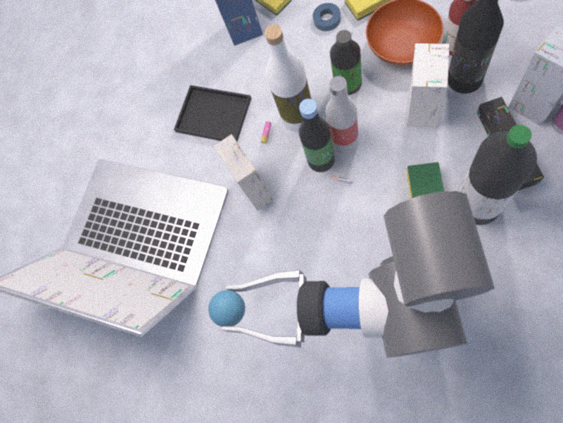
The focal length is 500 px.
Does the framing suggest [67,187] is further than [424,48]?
Yes

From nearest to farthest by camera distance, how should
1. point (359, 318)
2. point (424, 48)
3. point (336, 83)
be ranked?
point (359, 318)
point (336, 83)
point (424, 48)

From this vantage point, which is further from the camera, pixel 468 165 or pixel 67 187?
pixel 67 187

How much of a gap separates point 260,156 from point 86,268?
440mm

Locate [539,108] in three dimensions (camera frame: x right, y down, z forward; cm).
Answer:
(50.9, -20.2, 99.1)

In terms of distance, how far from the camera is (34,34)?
4.442 ft

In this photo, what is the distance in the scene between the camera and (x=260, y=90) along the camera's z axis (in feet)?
3.859

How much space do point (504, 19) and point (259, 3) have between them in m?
0.577

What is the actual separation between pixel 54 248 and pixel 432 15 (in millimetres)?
997

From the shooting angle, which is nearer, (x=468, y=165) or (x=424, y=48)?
(x=424, y=48)

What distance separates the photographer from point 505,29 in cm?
111.4

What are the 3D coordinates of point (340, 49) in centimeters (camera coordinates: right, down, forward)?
(11.9, -32.2, 100.3)

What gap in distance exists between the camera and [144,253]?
108.7 centimetres

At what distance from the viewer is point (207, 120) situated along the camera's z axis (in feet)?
3.845

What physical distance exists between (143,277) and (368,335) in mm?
546

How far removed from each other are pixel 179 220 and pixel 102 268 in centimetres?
18.9

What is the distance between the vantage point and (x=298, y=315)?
27.37 inches

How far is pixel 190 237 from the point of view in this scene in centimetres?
107.9

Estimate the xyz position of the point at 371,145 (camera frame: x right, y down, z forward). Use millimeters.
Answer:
(195, -142, 1085)

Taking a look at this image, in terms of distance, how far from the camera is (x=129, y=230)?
43.68 inches

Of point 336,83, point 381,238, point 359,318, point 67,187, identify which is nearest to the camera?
point 359,318

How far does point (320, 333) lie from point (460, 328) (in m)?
0.184

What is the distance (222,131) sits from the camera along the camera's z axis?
1157mm
